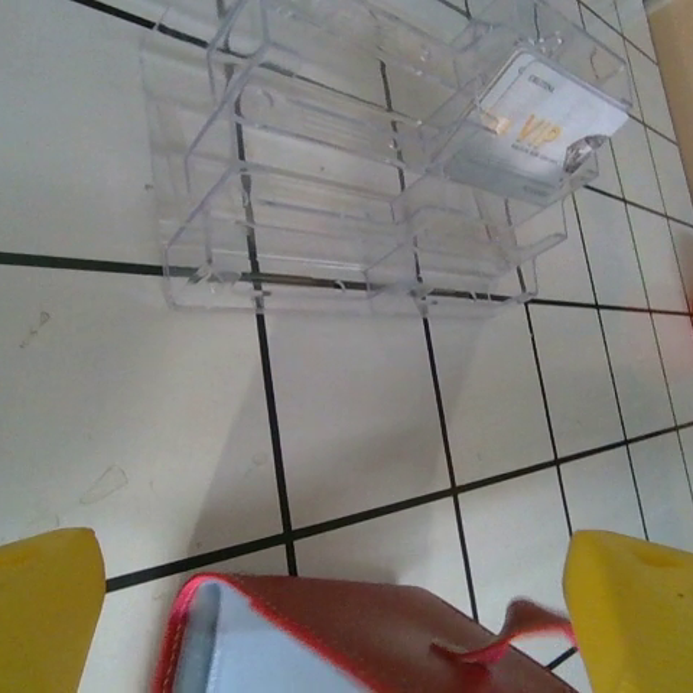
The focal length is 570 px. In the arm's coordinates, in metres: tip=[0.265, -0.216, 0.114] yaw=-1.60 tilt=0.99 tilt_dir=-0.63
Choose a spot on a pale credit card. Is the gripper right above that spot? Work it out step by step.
Pale credit card: at (543, 110)
Spot straight below the gripper: (102, 542)
Gap right in the picture ≈ 0.130 m
Gap up in the picture ≈ 0.169 m
Picture right, in the arm's axes = (cos(yaw), sin(yaw)) = (cos(-1.60), sin(-1.60)) = (-0.029, -1.000)
Picture up, in the arm's axes = (-sin(yaw), cos(yaw)) = (1.000, -0.029)
Move = gap right × picture right + gap up × picture up = 0.130 × (-0.029, -1.000) + 0.169 × (1.000, -0.029) = (0.165, -0.135) m
Goal = tip + move = (0.265, -0.216) + (0.165, -0.135) = (0.430, -0.351) m
Distance to move = √(0.165² + (-0.135)²) = 0.213 m
Lined up (within 0.02 m)? 0.213 ≥ 0.02, so no
